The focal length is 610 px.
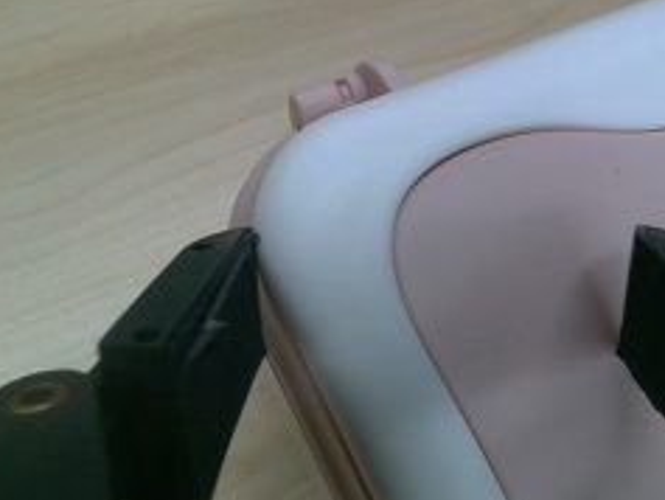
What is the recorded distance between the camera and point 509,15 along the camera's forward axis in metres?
0.300

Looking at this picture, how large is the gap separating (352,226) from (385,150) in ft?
0.049

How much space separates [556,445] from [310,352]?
4.0cm

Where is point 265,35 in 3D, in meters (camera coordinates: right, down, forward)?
(-0.029, -0.096, 0.272)

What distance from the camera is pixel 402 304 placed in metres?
0.102

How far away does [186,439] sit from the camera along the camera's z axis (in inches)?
2.78

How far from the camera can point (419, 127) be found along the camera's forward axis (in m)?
0.108

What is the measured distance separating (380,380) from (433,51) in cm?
22.5

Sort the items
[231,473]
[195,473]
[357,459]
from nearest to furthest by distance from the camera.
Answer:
[195,473], [357,459], [231,473]

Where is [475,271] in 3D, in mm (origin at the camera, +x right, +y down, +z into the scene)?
(25, 4, 105)

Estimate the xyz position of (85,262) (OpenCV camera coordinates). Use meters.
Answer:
(-0.093, 0.005, 0.240)

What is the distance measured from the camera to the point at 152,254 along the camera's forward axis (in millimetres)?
246

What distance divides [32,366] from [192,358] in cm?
18.5

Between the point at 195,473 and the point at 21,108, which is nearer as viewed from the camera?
the point at 195,473

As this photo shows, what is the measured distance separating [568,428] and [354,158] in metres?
0.055

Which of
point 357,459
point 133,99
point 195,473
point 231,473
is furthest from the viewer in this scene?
point 133,99

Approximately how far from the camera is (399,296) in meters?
0.102

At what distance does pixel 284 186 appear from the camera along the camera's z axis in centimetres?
9.4

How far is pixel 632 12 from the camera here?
12.4 centimetres

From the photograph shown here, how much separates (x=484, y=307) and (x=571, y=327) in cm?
1.7

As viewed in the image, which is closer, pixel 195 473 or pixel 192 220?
pixel 195 473

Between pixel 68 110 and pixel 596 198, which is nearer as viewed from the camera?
pixel 596 198

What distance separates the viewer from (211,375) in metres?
0.077
